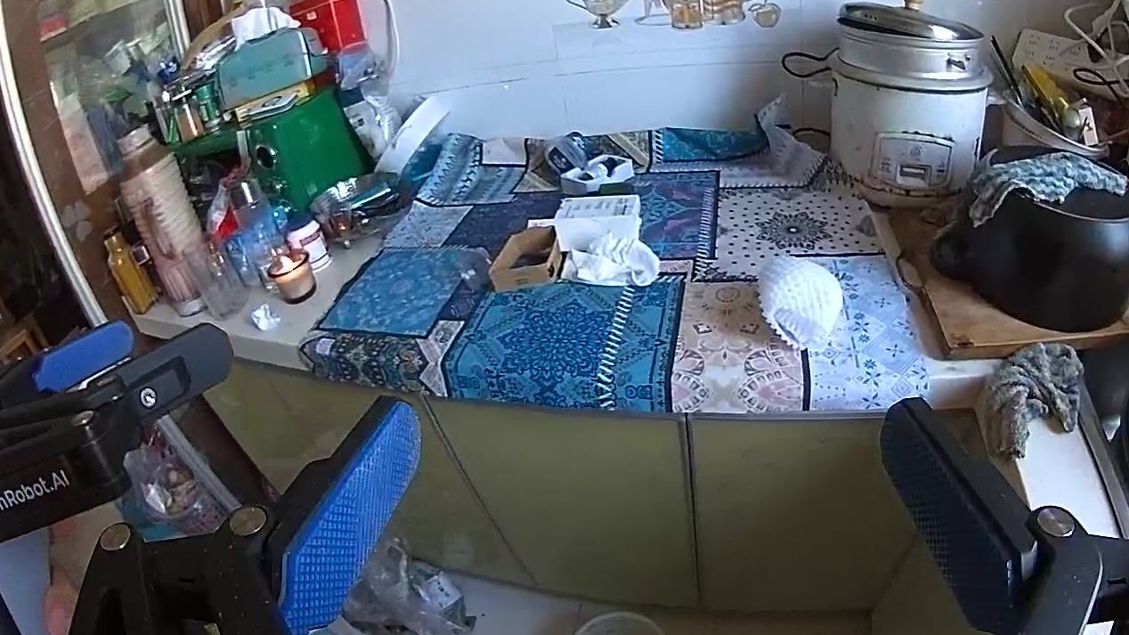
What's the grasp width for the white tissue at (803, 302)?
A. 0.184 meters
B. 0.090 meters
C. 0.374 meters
B. 0.090 meters

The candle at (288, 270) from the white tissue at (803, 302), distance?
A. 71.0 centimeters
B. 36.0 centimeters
A. 71.0 centimeters

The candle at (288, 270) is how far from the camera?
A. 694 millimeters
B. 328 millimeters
A. 694 millimeters

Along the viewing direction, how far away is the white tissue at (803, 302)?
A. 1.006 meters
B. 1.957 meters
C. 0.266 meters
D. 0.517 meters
D. 0.517 meters

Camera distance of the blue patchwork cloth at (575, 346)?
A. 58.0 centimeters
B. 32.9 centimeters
A. 58.0 centimeters

